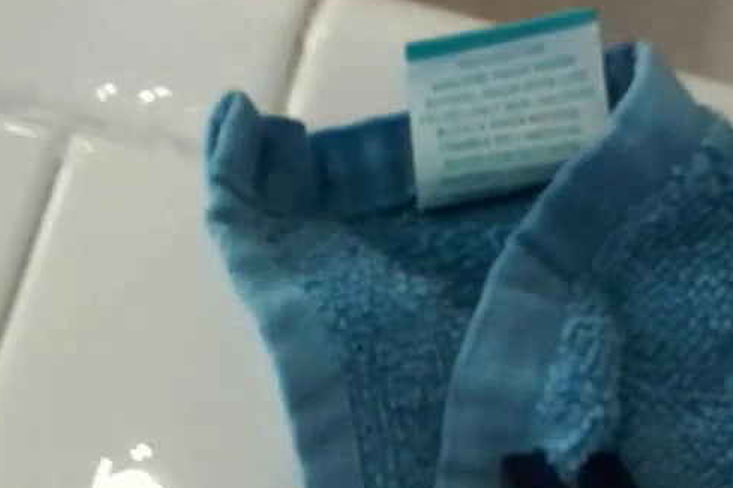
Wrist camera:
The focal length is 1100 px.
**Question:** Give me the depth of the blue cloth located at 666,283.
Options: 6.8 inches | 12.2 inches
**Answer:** 6.8 inches

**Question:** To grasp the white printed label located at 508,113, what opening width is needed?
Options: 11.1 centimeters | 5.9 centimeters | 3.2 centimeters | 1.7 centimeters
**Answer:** 3.2 centimeters

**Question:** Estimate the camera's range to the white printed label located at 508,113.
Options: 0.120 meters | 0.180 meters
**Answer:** 0.180 meters

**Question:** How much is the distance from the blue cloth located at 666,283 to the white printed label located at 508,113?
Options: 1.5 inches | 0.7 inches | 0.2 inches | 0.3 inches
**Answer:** 1.5 inches

